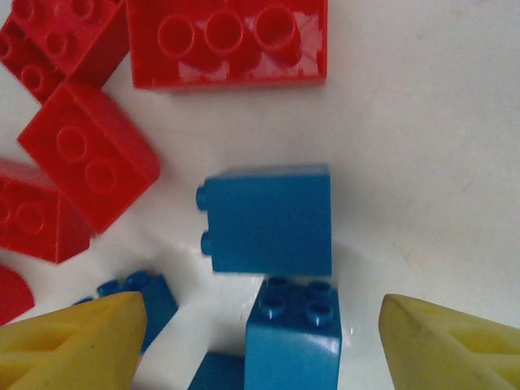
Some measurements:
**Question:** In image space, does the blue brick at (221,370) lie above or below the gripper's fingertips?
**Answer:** below

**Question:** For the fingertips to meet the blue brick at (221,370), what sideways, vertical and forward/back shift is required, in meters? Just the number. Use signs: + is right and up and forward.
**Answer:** [-0.018, -0.057, 0.020]

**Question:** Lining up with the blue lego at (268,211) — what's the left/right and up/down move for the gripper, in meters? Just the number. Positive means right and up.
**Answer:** [0.002, 0.024]

